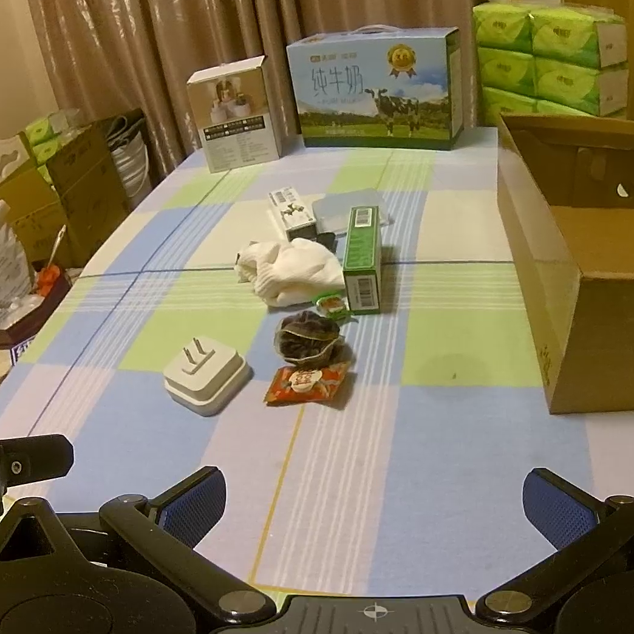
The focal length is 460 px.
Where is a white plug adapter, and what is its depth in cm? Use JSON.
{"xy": [206, 377], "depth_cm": 35.8}
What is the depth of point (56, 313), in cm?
51.5
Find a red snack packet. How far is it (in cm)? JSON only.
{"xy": [306, 384], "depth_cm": 35.5}
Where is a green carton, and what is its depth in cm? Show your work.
Position in the image: (362, 259)
Edges: (343, 260), (380, 260)
Apparent span = 380 - 343 = 37 px
Physical span: about 3.4 cm
Distance from the camera = focal length * physical span / apparent span = 460 * 3.4 / 37 = 42.3 cm
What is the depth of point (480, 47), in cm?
65.9
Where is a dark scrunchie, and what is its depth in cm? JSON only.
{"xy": [310, 336], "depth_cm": 36.0}
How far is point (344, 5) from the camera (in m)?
1.200
